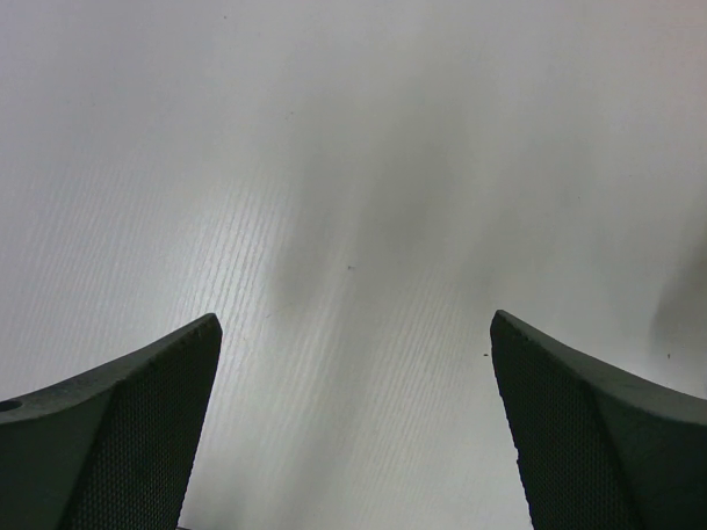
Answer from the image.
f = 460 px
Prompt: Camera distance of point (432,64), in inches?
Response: Approximately 11.7 in.

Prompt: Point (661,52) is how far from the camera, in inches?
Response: 12.4 in or so.

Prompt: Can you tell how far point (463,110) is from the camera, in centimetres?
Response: Looks like 30.1 cm.

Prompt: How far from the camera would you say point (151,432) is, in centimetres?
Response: I'd estimate 10.0 cm.

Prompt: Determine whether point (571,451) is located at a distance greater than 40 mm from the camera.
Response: yep

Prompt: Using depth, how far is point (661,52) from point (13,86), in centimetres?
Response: 42.4 cm

